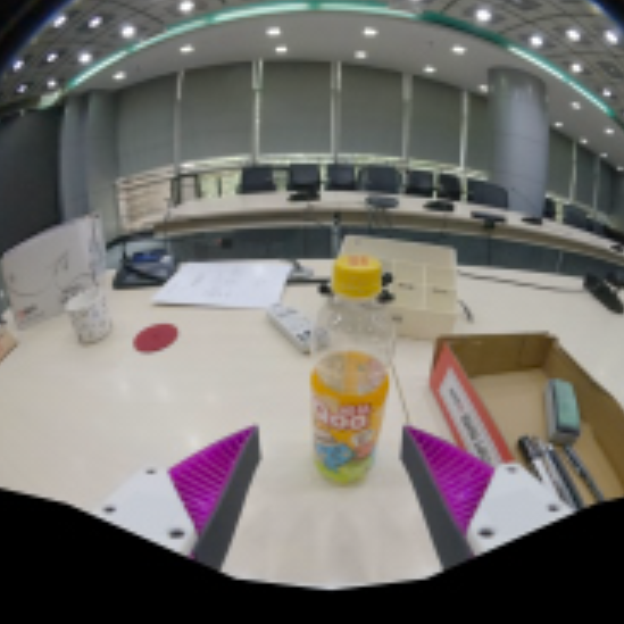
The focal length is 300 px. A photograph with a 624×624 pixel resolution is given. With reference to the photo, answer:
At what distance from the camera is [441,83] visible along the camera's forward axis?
13.832 ft

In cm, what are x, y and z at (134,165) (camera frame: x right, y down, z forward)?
(-323.5, -263.9, 414.3)

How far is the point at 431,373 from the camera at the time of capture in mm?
371

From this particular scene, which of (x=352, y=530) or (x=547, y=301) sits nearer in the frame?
(x=352, y=530)

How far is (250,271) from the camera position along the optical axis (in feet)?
2.368

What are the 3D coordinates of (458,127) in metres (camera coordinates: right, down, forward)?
(2.957, -3.871, 4.737)

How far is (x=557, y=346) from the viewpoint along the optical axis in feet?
1.136

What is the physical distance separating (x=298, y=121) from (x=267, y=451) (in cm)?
538.2

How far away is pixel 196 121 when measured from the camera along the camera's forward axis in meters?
4.057

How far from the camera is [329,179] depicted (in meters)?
4.715

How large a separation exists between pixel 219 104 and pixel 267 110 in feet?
2.837

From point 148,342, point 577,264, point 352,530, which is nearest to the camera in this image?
point 352,530

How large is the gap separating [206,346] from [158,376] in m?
0.099

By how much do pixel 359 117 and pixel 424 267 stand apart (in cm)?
530.9

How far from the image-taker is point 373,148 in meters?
4.821

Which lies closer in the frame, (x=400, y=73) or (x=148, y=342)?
(x=148, y=342)

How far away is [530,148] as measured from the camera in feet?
9.284

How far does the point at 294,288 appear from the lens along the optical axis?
0.662 m

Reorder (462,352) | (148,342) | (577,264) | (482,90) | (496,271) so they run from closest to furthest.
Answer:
(462,352), (148,342), (496,271), (577,264), (482,90)

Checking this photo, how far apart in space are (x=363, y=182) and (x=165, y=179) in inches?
137.66

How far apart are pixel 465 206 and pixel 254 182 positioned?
10.973 ft

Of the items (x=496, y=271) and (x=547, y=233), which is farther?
(x=547, y=233)

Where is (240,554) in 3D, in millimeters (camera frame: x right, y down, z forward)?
(-66, 207, 185)
